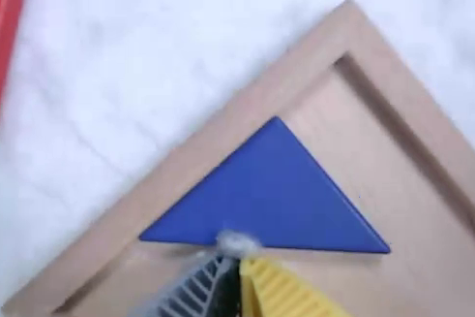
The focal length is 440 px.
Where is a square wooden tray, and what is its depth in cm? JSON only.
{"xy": [410, 79], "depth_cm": 11.6}
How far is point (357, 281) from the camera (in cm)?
12.6
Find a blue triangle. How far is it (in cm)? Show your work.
Location: (267, 192)
Edges: (264, 246), (270, 120)
Size in pixels = √((270 - 264)² + (246 - 120)²) = 126 px
True size ≈ 3.3 cm
Distance from the camera = focal length × true size / size in pixels = 440 × 3.3 / 126 = 11.5 cm
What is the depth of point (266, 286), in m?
0.11
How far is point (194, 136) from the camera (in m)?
0.11
